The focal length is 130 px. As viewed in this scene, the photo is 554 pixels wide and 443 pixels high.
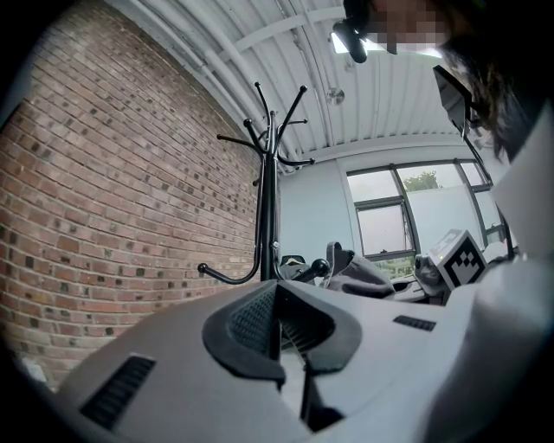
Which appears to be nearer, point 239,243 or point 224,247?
point 224,247

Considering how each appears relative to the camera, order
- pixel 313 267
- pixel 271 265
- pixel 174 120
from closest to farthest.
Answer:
pixel 313 267
pixel 271 265
pixel 174 120

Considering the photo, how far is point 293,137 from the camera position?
1914 mm

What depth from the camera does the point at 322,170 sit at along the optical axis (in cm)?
212.2

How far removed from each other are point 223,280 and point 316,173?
2.29 m

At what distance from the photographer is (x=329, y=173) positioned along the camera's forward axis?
6.768ft

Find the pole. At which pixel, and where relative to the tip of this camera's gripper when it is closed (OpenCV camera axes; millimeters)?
(267, 217), offset (-25, -59, 170)

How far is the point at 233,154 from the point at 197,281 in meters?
1.16

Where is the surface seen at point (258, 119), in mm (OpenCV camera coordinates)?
(-186, -1121, 1245)

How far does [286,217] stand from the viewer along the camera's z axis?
7.008ft

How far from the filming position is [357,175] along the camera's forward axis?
219.9 centimetres

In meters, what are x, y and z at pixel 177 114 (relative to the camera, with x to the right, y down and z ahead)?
(-0.683, -0.743, 0.639)

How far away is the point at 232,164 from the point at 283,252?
1432 mm

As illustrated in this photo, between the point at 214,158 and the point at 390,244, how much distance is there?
2.69 m

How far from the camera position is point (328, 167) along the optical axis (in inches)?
82.64

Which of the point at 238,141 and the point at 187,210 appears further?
the point at 187,210

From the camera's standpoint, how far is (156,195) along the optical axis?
55.6cm

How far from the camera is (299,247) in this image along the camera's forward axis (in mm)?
1925
